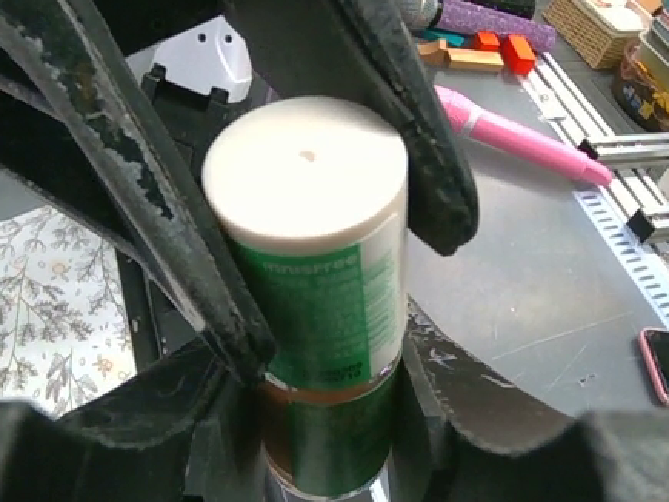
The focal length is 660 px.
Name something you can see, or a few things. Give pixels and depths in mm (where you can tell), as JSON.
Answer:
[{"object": "small nail polish bottle", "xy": [334, 445]}, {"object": "white cap", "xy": [303, 168], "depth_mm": 76}, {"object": "pink pen", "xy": [517, 136], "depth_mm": 714}]

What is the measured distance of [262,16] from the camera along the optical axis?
99 mm

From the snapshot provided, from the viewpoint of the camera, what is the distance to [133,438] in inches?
1.33

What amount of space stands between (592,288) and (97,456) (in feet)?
2.20

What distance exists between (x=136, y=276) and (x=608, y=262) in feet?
1.51

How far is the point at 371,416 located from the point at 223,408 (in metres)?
0.02

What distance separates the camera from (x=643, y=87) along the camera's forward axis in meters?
2.33

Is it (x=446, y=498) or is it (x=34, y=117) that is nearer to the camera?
(x=446, y=498)

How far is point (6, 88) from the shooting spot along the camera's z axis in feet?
0.28

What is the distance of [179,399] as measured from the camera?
0.08 metres

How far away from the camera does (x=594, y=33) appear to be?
8.040 ft

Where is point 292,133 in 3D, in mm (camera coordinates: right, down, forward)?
(-5, -14, 80)

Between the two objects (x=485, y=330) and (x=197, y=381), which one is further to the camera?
(x=485, y=330)

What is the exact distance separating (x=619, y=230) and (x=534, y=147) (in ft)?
0.42

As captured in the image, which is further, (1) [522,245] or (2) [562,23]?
(2) [562,23]

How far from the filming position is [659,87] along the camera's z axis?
2296mm

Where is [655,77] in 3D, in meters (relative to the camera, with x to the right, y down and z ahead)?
(1.138, -0.614, 2.297)

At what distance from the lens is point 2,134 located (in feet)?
0.37
